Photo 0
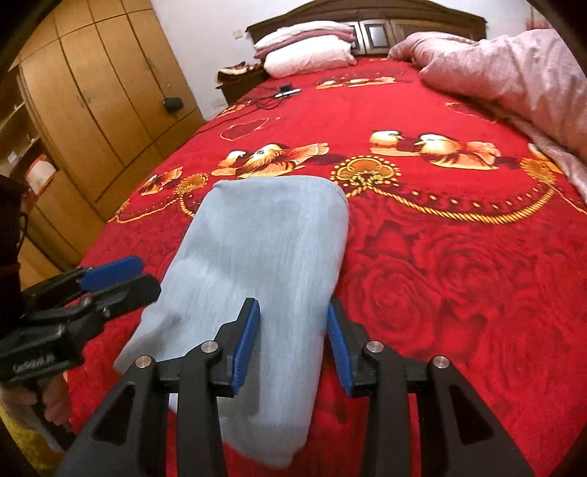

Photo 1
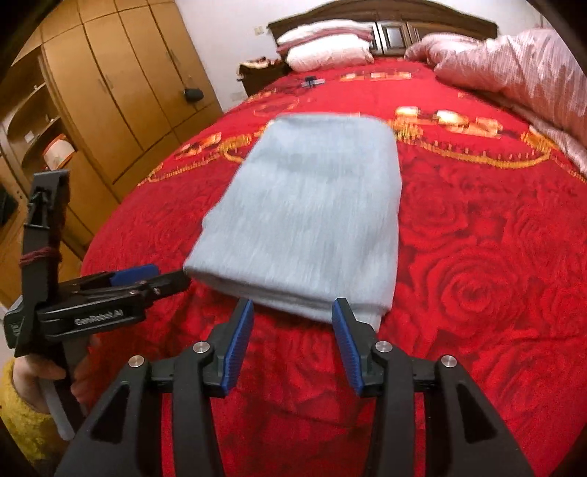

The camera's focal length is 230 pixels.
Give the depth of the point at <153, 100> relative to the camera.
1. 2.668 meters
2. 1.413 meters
2

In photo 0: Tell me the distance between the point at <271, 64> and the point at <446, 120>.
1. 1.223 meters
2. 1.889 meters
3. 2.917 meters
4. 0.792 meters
1

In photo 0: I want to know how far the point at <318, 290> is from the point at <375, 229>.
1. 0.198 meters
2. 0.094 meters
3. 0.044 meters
2

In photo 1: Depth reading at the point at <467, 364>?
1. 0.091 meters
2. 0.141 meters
1

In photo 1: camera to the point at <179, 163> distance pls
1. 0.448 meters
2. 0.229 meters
1

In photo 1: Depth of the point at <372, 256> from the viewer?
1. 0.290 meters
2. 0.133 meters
2

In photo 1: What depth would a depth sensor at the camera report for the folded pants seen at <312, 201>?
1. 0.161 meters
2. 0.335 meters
1

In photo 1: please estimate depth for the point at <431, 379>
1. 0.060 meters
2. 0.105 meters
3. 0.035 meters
1

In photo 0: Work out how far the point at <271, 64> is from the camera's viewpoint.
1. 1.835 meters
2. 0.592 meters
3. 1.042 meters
3

